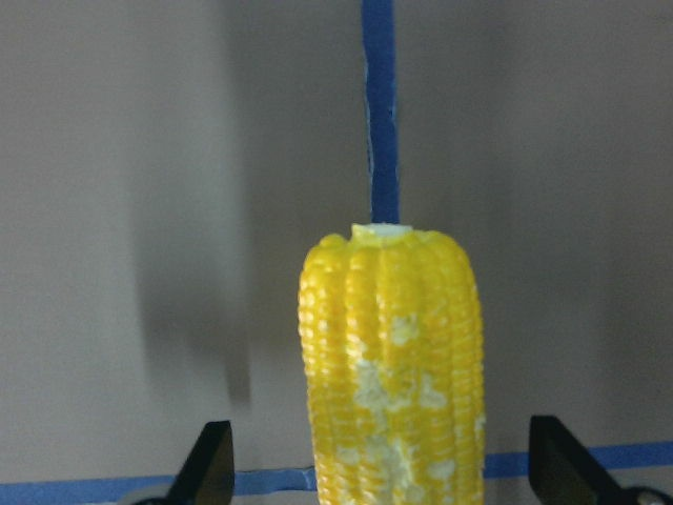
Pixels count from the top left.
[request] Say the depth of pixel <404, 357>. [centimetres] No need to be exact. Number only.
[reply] 12
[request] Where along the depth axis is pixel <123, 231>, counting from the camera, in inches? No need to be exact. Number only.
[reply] 6
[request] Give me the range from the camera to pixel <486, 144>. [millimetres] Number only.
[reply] 158
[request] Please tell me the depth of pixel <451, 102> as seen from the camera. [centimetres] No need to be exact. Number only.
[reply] 16
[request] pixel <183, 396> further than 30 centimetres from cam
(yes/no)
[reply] no
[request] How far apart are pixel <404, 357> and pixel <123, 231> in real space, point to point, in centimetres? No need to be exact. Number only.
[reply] 10
